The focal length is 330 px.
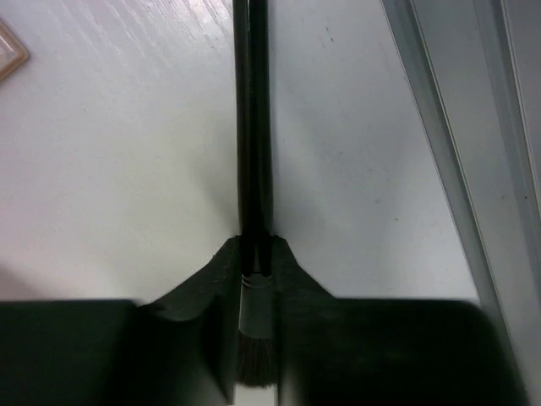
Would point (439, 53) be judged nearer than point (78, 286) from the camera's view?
Yes

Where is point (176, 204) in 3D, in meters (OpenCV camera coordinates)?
(-0.042, 0.000, 0.141)

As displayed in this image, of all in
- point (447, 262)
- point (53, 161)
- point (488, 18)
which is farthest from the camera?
point (447, 262)

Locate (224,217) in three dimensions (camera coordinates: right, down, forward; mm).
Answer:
(-21, 6, 145)

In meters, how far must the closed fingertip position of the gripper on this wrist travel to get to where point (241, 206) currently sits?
0.02

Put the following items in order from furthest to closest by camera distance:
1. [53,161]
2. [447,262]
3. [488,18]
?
[447,262] > [53,161] > [488,18]

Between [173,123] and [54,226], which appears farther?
[54,226]

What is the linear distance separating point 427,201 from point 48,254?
0.17 meters

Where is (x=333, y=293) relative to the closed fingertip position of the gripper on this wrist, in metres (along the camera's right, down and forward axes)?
(0.037, 0.026, 0.017)

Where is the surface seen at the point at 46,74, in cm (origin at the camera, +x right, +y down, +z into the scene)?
(-8.0, -4.5, 11.6)

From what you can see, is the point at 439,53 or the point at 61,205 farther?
the point at 61,205

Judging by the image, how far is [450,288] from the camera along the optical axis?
0.17 m

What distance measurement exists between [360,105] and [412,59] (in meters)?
0.02

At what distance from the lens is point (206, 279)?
0.10 m

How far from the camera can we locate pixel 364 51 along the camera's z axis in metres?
0.11

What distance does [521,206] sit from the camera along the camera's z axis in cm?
14.4

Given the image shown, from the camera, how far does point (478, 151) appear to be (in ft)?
0.43

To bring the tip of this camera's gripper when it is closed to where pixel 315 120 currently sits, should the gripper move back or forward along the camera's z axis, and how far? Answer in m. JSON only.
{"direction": "back", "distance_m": 0.025}

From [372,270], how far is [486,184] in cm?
6.2

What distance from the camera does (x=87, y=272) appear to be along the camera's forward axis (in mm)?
159

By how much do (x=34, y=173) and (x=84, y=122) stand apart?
0.111ft

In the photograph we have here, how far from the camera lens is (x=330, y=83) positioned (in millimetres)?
118

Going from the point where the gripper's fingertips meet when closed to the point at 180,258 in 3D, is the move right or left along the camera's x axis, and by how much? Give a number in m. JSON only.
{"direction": "left", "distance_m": 0.037}

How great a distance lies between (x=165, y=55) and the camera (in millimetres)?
113

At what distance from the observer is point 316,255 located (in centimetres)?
15.5

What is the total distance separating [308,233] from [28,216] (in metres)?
0.12
